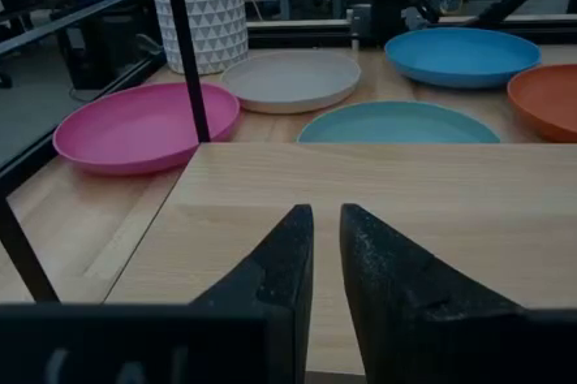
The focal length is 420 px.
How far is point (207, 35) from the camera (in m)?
0.609
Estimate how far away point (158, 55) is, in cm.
67.9
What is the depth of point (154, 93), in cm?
53.5
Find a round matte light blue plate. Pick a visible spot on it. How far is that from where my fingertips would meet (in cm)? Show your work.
Where the fingertips would meet: pixel (333, 227), depth ≈ 11.0 cm
Round matte light blue plate: pixel (388, 121), depth ≈ 46.4 cm
Ahead = object depth − fingertip depth = 46.4 − 11.0 = 35.4 cm
Right of the fingertips ≈ 9.3 cm
Down from the fingertips ≈ -5.4 cm
Total distance = √(ahead² + right² + down²) = √(35.4² + 9.3² + (-5.4)²) = 37.0 cm
